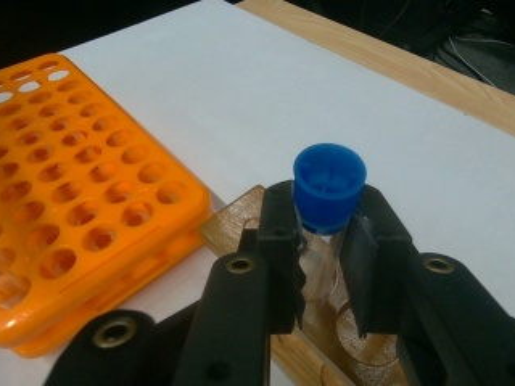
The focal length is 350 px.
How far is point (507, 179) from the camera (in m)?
0.271
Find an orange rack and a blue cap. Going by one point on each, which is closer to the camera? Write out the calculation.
Orange rack: at (94, 198), depth ≈ 20.3 cm
Blue cap: at (329, 164), depth ≈ 6.8 cm
Comparison: 6.8 < 20.3
Closer: blue cap
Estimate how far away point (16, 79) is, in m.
0.298
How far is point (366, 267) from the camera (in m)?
0.075
